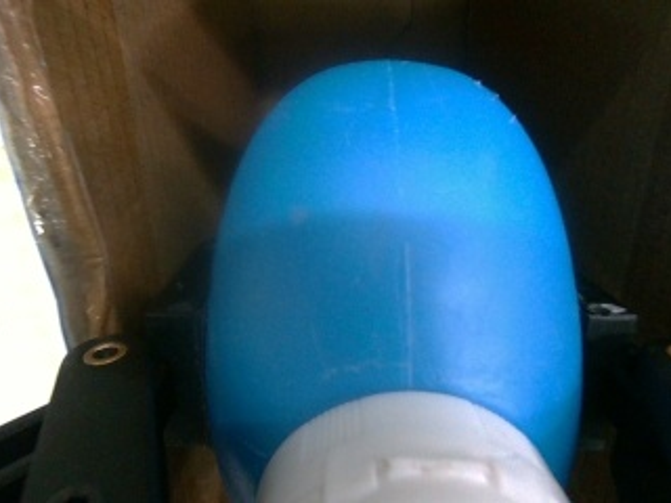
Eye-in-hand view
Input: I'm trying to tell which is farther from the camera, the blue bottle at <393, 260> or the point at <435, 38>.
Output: point at <435, 38>
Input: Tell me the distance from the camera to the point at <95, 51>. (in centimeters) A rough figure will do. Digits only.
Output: 6
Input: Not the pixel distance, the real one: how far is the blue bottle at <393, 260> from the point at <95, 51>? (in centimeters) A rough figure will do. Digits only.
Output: 5
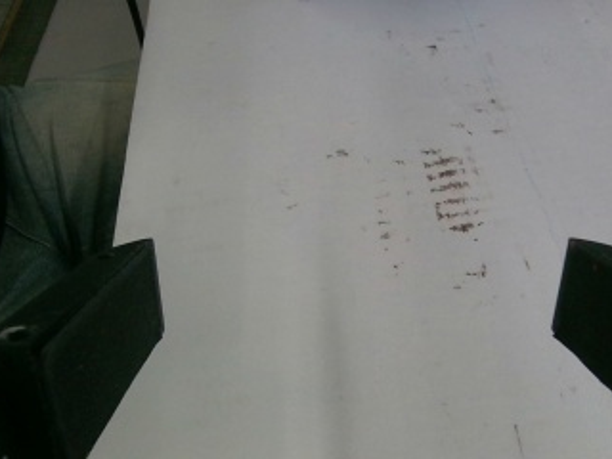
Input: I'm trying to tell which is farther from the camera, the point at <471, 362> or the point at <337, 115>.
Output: point at <337, 115>
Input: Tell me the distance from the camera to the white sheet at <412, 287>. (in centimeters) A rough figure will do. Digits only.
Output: 27
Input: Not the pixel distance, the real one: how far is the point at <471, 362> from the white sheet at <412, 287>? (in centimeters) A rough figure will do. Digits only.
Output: 6
